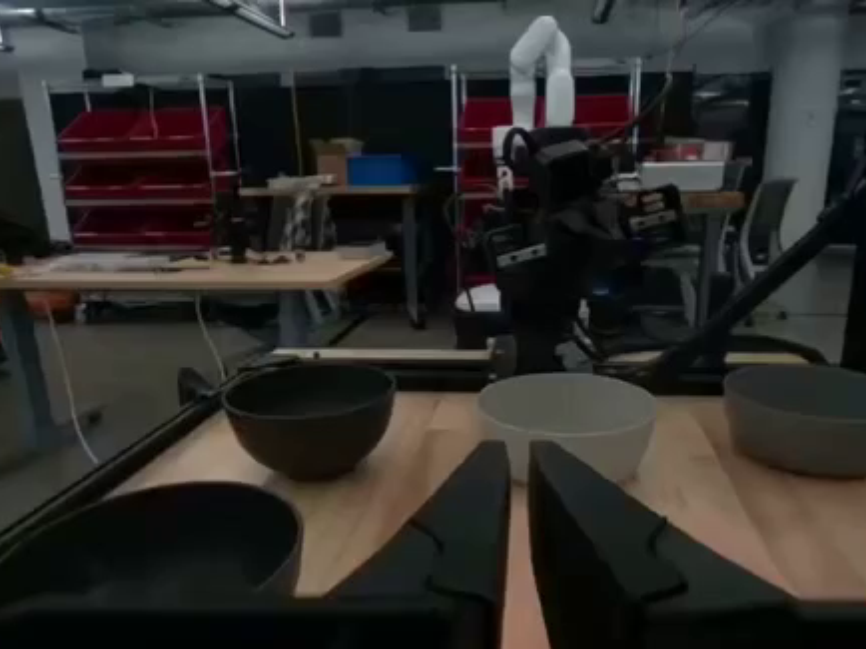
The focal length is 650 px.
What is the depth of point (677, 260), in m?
3.020
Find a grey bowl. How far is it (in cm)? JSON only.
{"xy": [799, 420], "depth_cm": 53.8}
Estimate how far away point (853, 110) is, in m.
4.849
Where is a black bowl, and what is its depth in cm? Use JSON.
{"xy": [312, 436], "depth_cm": 51.6}
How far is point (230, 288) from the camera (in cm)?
215.1
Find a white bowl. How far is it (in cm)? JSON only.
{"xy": [581, 410], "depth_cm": 65.4}
